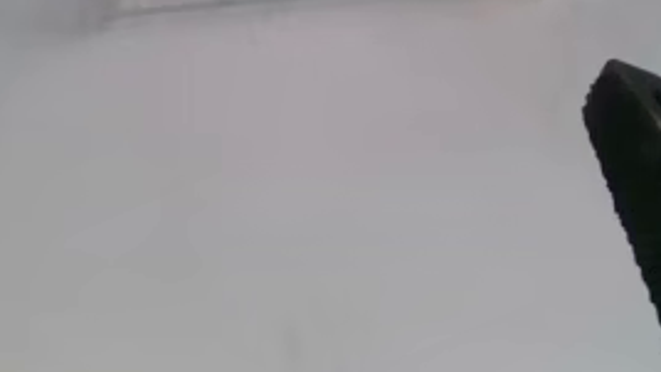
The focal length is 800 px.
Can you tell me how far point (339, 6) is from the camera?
410mm

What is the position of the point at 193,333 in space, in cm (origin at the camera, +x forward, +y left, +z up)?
(27.2, 4.7, -5.0)

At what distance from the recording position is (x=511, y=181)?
323 mm

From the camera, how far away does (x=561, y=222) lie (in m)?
0.309

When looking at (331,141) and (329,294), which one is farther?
(331,141)

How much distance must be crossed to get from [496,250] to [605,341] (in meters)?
0.046

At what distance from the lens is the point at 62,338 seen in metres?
0.269

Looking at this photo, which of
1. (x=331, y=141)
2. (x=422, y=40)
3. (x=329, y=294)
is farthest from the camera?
(x=422, y=40)

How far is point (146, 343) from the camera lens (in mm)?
269

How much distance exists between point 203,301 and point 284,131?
0.091 m

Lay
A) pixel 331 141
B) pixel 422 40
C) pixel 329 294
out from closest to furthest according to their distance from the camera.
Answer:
pixel 329 294 → pixel 331 141 → pixel 422 40

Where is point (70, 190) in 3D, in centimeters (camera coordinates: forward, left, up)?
(31.7, 10.7, -0.2)

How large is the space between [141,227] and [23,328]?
0.190 ft

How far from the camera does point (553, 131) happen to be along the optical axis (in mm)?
343

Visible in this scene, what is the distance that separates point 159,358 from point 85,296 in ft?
0.126

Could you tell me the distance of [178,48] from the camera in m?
0.384

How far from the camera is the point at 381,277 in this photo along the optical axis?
0.952 ft

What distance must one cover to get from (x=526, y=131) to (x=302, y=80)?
99 mm

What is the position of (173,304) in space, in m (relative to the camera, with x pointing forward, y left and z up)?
(0.280, 0.056, -0.041)

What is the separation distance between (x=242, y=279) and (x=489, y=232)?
0.300 ft

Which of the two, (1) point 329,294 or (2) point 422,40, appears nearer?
(1) point 329,294

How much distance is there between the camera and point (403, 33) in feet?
1.283
